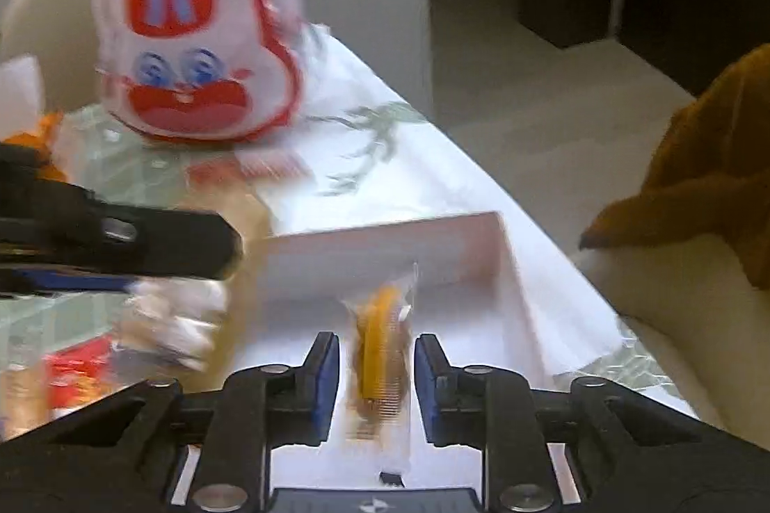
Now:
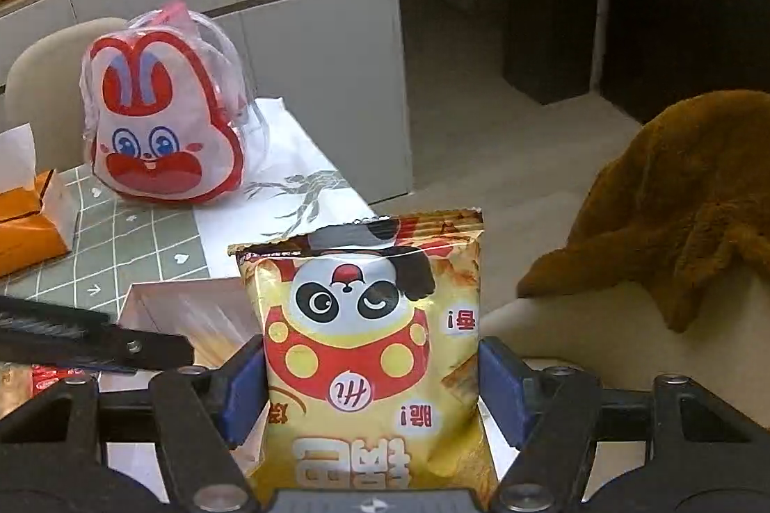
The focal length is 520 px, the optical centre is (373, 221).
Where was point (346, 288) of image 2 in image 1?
moved
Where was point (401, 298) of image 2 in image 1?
moved
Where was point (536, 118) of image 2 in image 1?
[555, 62]
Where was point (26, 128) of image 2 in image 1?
[30, 61]
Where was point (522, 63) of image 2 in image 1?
[540, 6]
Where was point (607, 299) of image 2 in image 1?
[686, 252]
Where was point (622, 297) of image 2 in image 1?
[703, 250]
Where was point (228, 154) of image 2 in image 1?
[282, 81]
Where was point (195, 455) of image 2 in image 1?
on the gripper
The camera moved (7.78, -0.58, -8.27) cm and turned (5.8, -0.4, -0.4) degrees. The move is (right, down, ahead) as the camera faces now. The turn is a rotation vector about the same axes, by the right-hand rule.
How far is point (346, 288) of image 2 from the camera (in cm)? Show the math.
In image 1: it moved, so can't triangulate
Depth by eye ≈ 11.0 cm
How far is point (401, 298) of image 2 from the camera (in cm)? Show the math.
In image 1: it moved, so can't triangulate
Depth by eye ≈ 11.0 cm
